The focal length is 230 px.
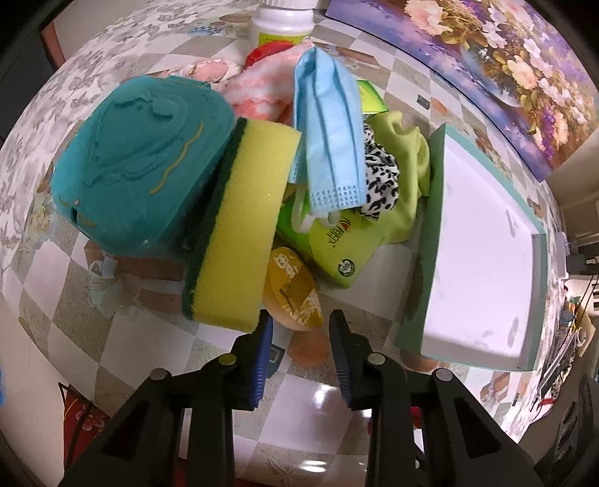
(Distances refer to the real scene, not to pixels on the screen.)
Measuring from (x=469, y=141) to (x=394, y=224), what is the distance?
0.526 feet

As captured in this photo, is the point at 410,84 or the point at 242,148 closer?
the point at 242,148

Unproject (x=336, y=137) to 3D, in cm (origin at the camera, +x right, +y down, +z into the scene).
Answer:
(1.8, -5.7, 9.7)

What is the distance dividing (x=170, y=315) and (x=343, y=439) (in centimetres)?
16.5

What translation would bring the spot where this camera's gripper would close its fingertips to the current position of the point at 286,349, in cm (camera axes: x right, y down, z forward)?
(-0.8, 2.8, 1.7)

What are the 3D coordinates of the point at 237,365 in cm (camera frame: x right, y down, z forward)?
(-2.2, 3.9, 7.4)

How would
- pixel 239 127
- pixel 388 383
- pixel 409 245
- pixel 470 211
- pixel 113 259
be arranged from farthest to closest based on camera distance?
pixel 470 211 > pixel 409 245 > pixel 113 259 > pixel 239 127 > pixel 388 383

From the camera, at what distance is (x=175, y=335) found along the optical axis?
0.440 feet

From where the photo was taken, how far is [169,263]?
5.51 inches

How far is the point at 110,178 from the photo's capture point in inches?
2.36

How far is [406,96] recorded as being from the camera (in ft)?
0.703

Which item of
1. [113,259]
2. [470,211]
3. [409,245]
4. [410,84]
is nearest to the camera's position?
[113,259]

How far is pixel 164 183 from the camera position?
0.067 m

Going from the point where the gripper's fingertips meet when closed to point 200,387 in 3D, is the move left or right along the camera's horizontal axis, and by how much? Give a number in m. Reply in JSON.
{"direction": "left", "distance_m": 0.031}

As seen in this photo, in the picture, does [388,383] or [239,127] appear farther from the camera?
[239,127]

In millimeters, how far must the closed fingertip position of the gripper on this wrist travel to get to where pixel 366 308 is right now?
61

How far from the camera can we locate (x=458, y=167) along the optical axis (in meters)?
0.207

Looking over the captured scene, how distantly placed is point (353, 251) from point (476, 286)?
0.533ft

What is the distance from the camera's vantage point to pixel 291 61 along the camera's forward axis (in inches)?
4.47

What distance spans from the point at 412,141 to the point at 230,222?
0.158 metres

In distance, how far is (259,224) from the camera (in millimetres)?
87

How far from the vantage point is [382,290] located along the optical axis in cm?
16.8

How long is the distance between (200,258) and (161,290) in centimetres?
8.3

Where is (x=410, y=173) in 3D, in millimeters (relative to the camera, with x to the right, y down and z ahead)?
(90, -67, 160)

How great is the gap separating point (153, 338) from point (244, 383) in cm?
10.4

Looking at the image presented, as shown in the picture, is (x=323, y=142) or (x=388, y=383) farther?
(x=323, y=142)

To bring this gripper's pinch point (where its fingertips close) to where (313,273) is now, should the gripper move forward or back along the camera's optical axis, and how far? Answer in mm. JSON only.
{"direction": "forward", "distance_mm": 27}
